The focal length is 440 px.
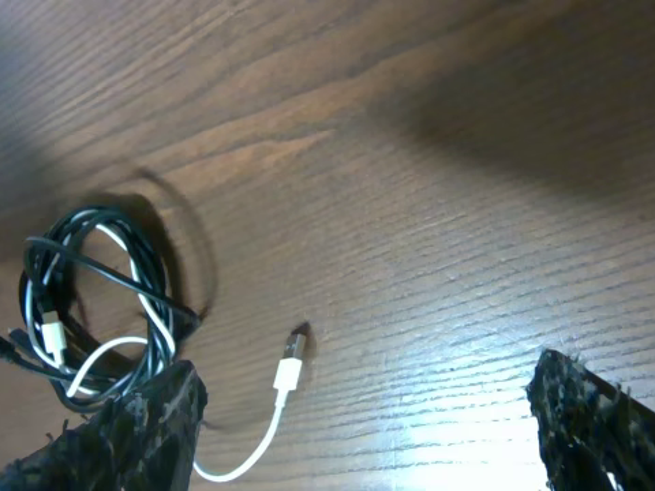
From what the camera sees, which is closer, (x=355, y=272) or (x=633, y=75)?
(x=633, y=75)

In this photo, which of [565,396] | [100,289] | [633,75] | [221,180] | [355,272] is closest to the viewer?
[565,396]

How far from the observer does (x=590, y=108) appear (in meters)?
0.164

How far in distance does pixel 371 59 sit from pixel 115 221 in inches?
6.71

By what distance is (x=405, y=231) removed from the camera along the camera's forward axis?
199 mm

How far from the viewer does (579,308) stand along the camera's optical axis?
0.557ft

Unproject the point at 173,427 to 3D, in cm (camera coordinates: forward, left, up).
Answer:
(8.2, 2.8, -3.3)

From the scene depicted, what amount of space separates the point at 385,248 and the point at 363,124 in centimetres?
5.8

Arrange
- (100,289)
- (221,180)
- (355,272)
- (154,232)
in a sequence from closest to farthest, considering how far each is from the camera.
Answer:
(355,272), (221,180), (154,232), (100,289)

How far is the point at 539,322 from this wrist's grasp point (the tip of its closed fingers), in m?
0.115

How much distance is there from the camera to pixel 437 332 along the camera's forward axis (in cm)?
19.5

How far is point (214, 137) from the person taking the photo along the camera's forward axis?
24.0cm

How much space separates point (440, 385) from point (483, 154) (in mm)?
103

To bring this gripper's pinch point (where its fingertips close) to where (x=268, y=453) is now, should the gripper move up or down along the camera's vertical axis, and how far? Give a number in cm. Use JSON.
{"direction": "down", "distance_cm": 7.7}

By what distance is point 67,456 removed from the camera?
6.3 cm

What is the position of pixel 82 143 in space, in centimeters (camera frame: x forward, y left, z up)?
(28.4, 15.2, 6.3)

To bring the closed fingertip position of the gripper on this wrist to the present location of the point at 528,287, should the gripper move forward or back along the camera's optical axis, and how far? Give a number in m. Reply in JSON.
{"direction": "forward", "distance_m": 0.083}

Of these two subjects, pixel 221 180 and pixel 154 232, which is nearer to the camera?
pixel 221 180

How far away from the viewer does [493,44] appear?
0.581 feet

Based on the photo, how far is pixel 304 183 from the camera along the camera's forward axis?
21.9cm

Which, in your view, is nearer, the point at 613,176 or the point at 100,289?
the point at 613,176

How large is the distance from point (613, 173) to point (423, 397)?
12.3 cm

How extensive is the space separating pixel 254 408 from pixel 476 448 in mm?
116

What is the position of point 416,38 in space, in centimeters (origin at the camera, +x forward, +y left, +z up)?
(19.1, -3.9, 9.1)

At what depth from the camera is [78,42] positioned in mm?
280

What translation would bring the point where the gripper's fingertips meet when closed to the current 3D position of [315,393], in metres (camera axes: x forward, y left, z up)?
(0.130, 0.011, -0.040)

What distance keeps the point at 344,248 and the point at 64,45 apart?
22.6cm
